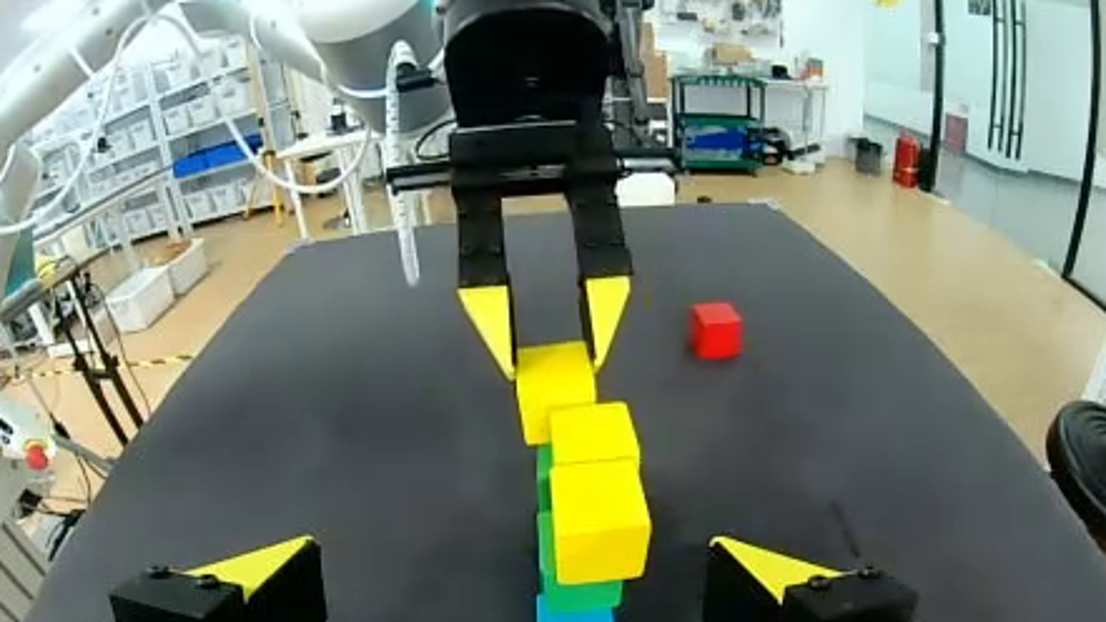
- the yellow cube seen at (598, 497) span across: 29mm.
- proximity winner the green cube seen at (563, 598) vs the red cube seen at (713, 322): The green cube.
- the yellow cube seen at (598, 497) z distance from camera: 165mm.
